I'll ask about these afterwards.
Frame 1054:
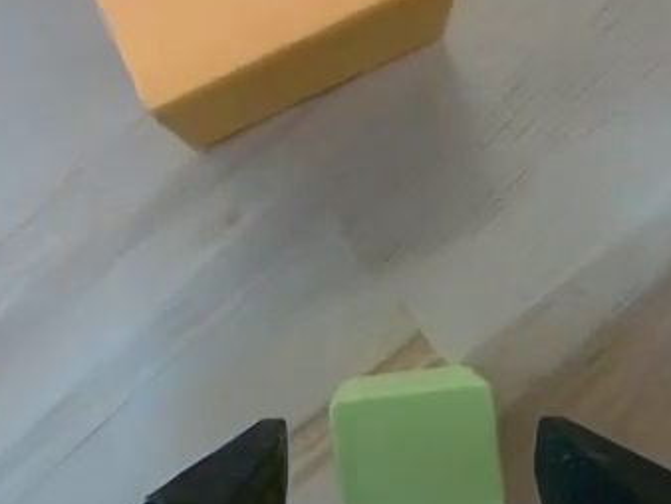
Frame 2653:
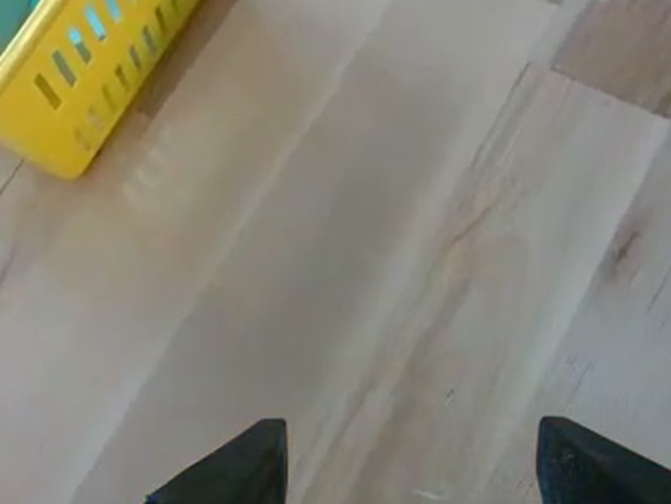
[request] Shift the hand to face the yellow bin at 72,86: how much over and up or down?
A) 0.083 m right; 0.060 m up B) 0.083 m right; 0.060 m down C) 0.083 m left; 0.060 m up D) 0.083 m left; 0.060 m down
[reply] C
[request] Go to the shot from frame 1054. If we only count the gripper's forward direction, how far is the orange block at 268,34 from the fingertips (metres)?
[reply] 0.027 m.
